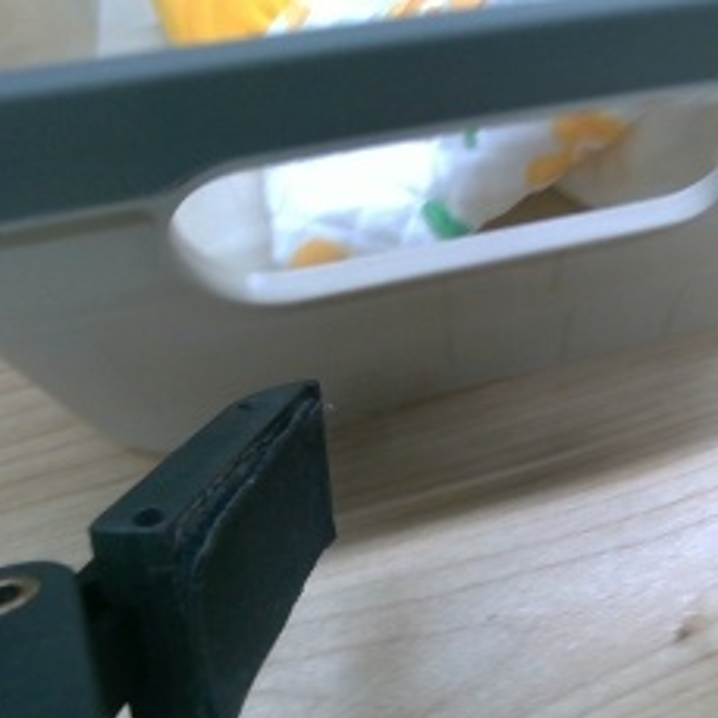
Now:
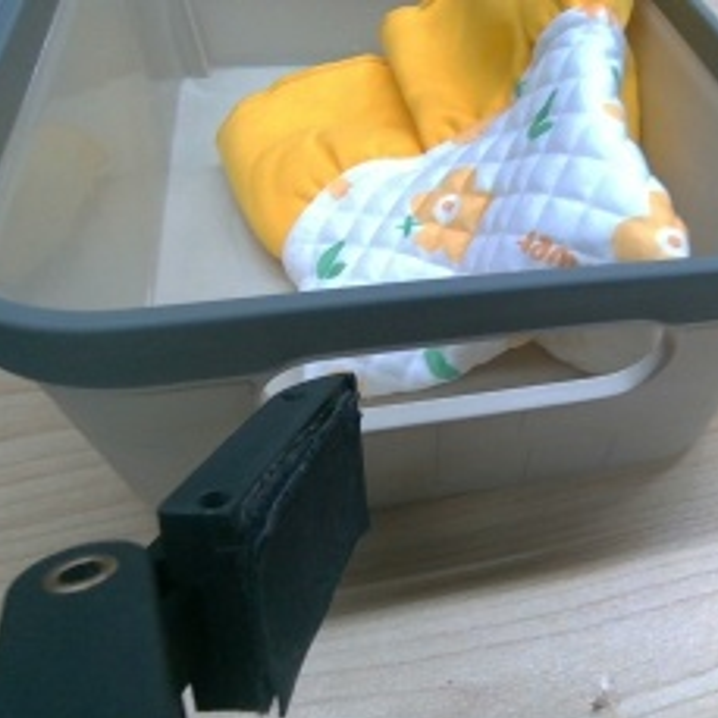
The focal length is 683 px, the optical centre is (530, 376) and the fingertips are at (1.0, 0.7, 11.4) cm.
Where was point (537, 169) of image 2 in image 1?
out of view
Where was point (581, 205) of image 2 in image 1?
out of view
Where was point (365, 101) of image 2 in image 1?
out of view
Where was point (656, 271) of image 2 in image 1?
out of view
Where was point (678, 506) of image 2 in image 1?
out of view
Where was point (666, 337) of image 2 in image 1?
out of view
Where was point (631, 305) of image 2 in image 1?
[716, 52]
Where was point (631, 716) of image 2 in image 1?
out of view
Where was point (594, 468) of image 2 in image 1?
[652, 339]
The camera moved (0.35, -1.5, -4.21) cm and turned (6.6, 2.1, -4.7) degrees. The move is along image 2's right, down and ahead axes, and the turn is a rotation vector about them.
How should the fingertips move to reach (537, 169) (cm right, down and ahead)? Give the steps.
In image 1: out of view, so can't triangulate
Depth ≈ 17.8 cm
Right of the camera = (x − centre x) × depth ÷ focal length = (537 − 530) × 17.8 ÷ 683 = 0.2 cm
Down from the camera = (y − centre y) × depth ÷ focal length = (169 − 376) × 17.8 ÷ 683 = -5.4 cm
From the fingertips = (right, down, depth) − fingertips = (0.2, -5.4, 17.8) − (1.0, 0.7, 11.4) = (-0.8, -6.1, 6.4) cm
Is that point where the fingertips would close? no
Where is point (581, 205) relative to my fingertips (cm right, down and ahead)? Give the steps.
In image 1: out of view, so can't triangulate
Depth ≈ 16.7 cm
Right of the camera = (x − centre x) × depth ÷ focal length = (581 − 530) × 16.7 ÷ 683 = 1.2 cm
Down from the camera = (y − centre y) × depth ÷ focal length = (205 − 376) × 16.7 ÷ 683 = -4.2 cm
From the fingertips = (right, down, depth) − fingertips = (1.2, -4.2, 16.7) − (1.0, 0.7, 11.4) = (0.2, -4.9, 5.3) cm
Is that point where the fingertips would close? no
